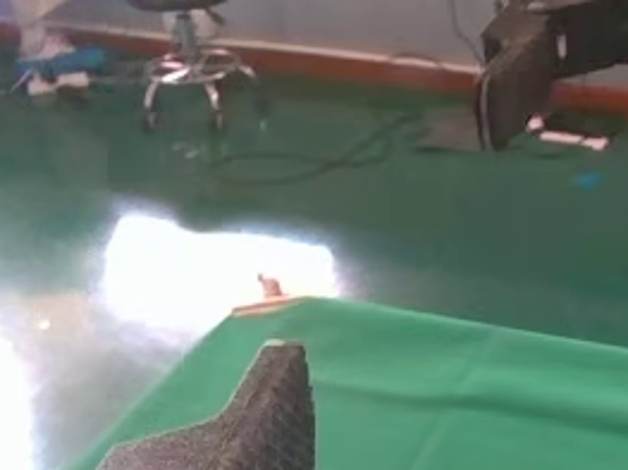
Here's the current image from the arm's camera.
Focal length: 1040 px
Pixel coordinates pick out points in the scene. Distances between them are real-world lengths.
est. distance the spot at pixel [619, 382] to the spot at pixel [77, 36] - 11.6 ft
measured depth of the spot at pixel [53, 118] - 11.7 ft
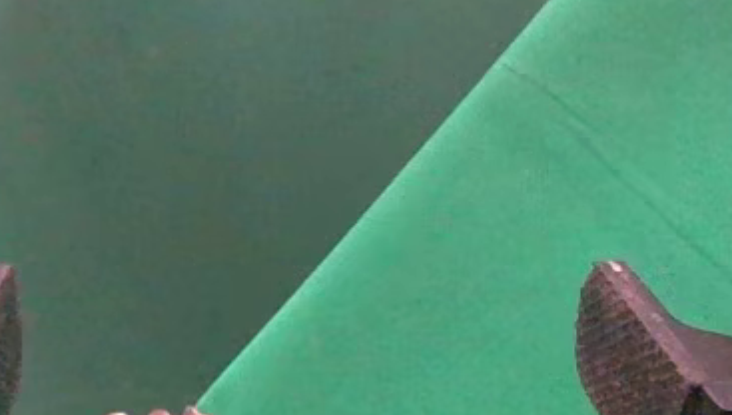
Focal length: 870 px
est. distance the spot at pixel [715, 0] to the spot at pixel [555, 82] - 0.2 ft
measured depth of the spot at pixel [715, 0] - 1.1 ft
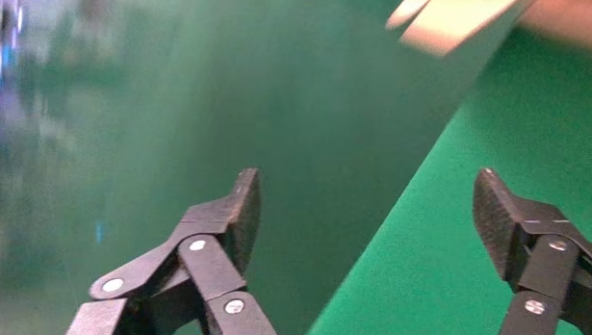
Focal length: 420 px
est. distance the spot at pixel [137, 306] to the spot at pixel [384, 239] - 0.9 ft
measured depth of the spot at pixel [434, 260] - 1.1 ft
